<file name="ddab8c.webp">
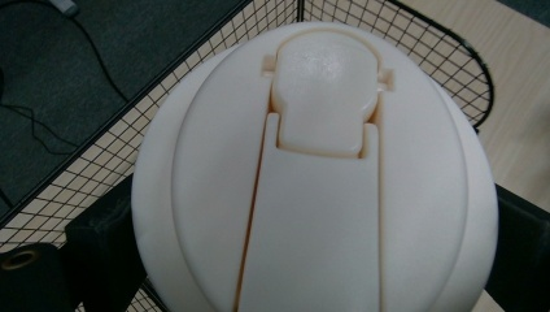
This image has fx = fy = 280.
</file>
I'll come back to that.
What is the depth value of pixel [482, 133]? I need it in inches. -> 13.7 inches
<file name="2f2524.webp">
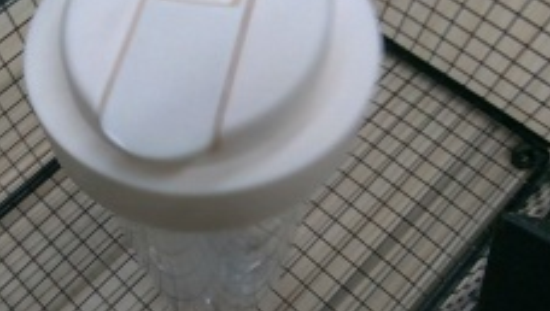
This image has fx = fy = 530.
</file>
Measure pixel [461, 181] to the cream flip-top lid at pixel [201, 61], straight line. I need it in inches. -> 9.6 inches
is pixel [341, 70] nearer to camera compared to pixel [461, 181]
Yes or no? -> Yes
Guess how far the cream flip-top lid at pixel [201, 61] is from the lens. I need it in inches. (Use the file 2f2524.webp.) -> 4.1 inches
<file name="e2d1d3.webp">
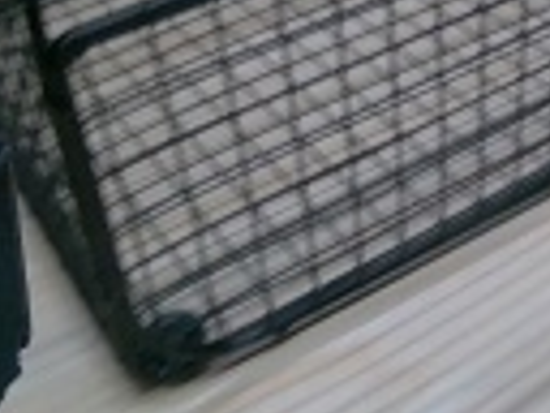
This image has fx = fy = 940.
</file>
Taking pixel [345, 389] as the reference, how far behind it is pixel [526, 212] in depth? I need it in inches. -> 1.4 inches
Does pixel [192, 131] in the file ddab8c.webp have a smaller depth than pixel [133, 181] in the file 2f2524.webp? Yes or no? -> Yes
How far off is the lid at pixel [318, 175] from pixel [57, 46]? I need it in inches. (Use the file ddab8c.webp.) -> 61.5 inches
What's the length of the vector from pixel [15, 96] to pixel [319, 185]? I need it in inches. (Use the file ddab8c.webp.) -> 60.6 inches
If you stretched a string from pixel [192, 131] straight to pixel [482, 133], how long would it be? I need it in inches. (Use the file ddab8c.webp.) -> 15.6 inches
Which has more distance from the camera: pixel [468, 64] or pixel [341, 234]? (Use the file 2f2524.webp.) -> Pixel [468, 64]
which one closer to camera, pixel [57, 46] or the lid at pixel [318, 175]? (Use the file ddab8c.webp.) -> The lid at pixel [318, 175]
